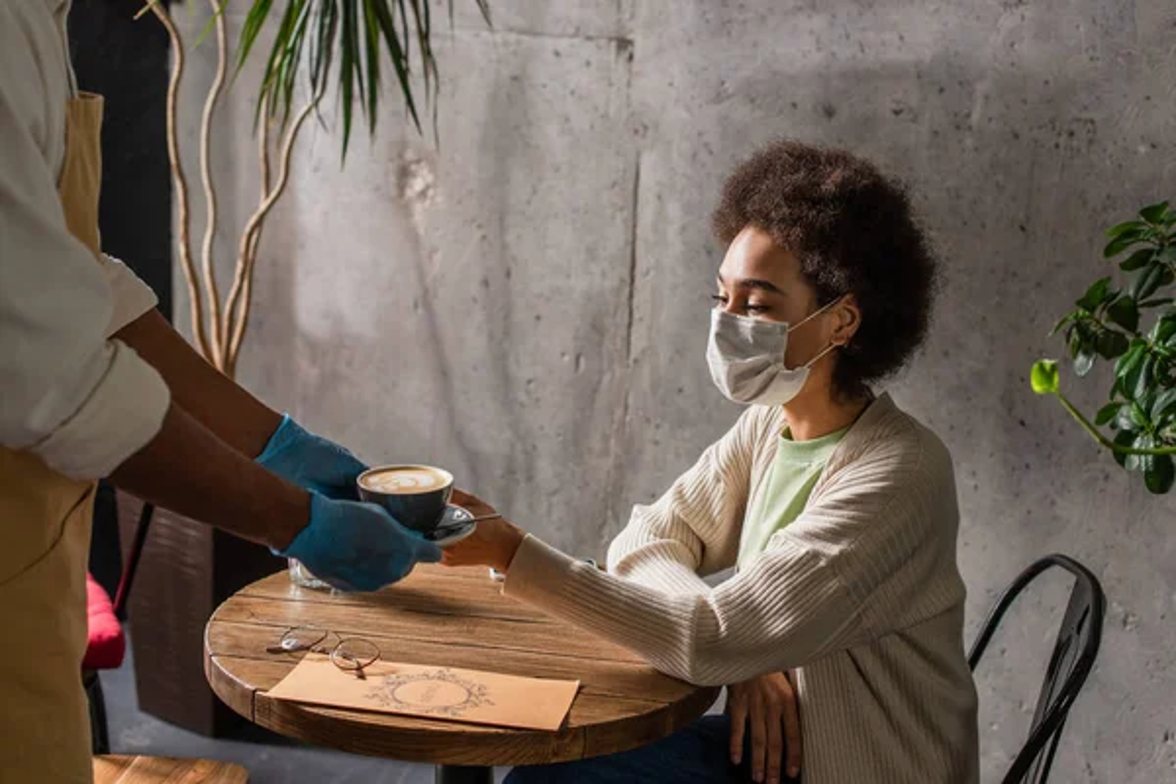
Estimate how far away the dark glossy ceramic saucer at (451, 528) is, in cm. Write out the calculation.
Edge pixels: (463, 507), (443, 548)
Actual span ≈ 6.1 cm
Span in the image = √((463 − 443)² + (548 − 507)²) = 46 px
Focal length ≈ 1300 px
Depth = focal length × actual span ÷ span in the image = 1300 × 6.1 ÷ 46 = 172.4 cm
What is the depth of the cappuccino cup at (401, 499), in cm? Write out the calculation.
Edge pixels: (356, 483), (453, 483)
Actual span ≈ 12.9 cm
Span in the image = 453 − 356 = 97 px
Depth = focal length × actual span ÷ span in the image = 1300 × 12.9 ÷ 97 = 172.9 cm
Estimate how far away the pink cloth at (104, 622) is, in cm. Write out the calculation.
Edge pixels: (90, 574), (86, 670)
Actual span ≈ 17.9 cm
Span in the image = √((90 − 86)² + (670 − 574)²) = 96 px
Depth = focal length × actual span ÷ span in the image = 1300 × 17.9 ÷ 96 = 242.4 cm
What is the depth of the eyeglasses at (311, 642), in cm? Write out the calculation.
Edge pixels: (281, 635), (376, 661)
Actual span ≈ 13.5 cm
Span in the image = √((376 − 281)² + (661 − 635)²) = 98 px
Depth = focal length × actual span ÷ span in the image = 1300 × 13.5 ÷ 98 = 179.1 cm
